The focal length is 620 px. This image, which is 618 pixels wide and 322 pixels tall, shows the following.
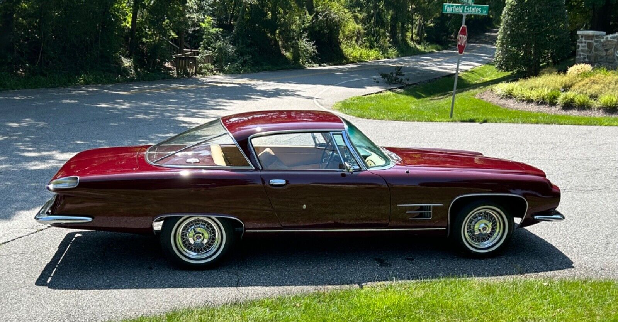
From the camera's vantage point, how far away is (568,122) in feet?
47.9

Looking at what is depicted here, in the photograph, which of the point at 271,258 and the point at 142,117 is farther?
the point at 142,117

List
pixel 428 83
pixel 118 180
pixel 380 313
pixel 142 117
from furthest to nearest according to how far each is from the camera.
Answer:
1. pixel 428 83
2. pixel 142 117
3. pixel 118 180
4. pixel 380 313

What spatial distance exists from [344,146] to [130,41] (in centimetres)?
2199

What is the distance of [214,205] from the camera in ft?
17.9

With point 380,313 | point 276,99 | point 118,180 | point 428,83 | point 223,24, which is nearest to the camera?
point 380,313

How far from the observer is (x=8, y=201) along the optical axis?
7.44 meters

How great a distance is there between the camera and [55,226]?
533 centimetres

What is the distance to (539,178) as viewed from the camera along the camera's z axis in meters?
6.04

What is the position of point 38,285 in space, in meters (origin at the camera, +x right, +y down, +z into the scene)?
(-2.22, 1.03, 5.10)

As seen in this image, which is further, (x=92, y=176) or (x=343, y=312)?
(x=92, y=176)

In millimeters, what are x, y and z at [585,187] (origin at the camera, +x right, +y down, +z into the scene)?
(3866, 378, 8672)

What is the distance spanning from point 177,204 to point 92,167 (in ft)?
3.14

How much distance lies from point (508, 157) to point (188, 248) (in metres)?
7.07

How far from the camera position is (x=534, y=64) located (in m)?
21.7

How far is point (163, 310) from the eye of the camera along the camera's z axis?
470 cm

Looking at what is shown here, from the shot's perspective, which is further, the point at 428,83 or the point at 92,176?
the point at 428,83

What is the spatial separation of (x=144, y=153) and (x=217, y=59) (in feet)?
82.2

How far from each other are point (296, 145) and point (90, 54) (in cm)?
1965

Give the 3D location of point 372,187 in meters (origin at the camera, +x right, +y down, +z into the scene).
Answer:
(0.58, 0.24, 5.62)

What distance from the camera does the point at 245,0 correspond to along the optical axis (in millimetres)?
33125

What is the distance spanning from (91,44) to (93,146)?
1414 cm

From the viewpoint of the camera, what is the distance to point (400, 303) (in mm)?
4656
